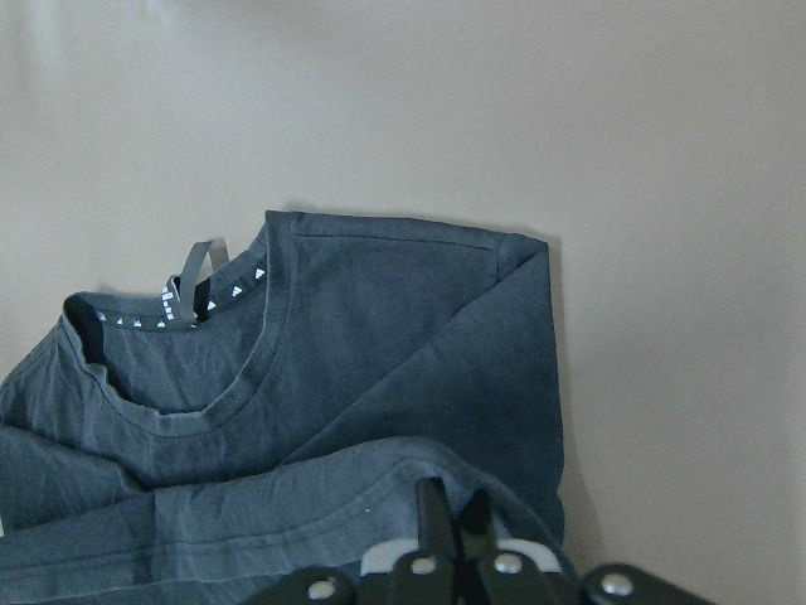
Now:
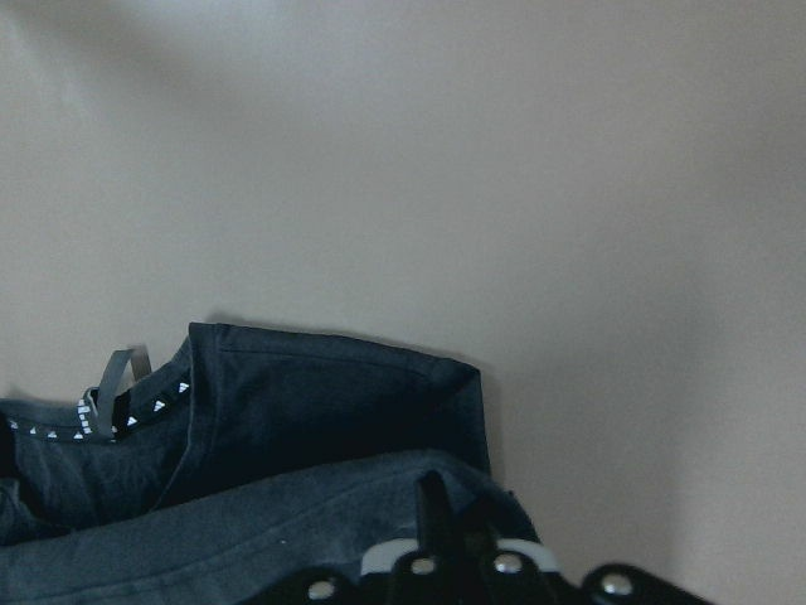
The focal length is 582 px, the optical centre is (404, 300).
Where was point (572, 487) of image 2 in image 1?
[639, 356]
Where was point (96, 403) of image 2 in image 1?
[178, 290]
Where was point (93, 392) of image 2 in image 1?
[176, 279]
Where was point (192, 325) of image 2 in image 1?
[268, 213]
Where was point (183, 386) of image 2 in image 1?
[259, 272]
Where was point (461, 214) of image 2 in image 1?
[534, 91]
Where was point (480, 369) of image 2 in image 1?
[548, 243]
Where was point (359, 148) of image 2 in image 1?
[432, 32]
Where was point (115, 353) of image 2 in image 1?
[195, 245]
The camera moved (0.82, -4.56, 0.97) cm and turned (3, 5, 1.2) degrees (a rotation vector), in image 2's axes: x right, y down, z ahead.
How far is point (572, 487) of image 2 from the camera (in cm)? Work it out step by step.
In image 1: (639, 356)
Lens distortion: small
Corrected for the turn = (639, 356) rotated by (-3, -5, -1.2) degrees = (584, 380)
Parallax in y = 380 - 487 = -107 px
Pixels from centre = 380 - 300 = 80 px
Depth = (focal length × move down - pixels from centre × move ahead) / parallax = (582 × (-4.56) - 80 × 0.97) / (-107) = (-2653.92 - 77.6) / (-107) = -2731.52 / (-107) = 25.5 cm
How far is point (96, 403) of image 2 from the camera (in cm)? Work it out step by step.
In image 1: (178, 290)
Lens distortion: small
Corrected for the turn = (178, 290) rotated by (-3, -5, -1.2) degrees = (117, 326)
Parallax in y = 326 - 403 = -77 px
Pixels from centre = 326 - 300 = 26 px
Depth = (focal length × move down - pixels from centre × move ahead) / parallax = (582 × (-4.56) - 26 × 0.97) / (-77) = (-2653.92 - 25.22) / (-77) = -2679.14 / (-77) = 34.8 cm
